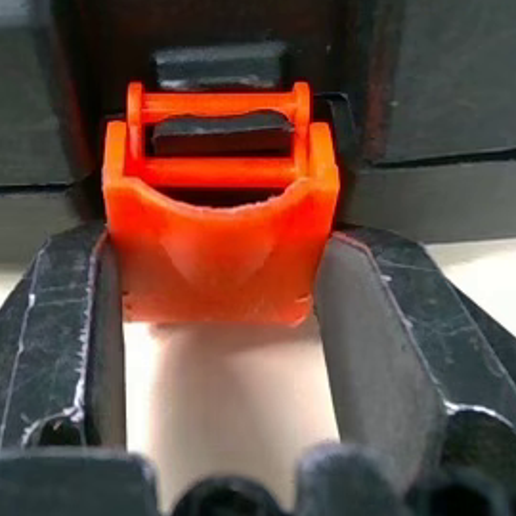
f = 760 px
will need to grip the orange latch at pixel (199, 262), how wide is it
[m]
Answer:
0.028 m
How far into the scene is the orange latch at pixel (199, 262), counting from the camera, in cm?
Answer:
10.0 cm
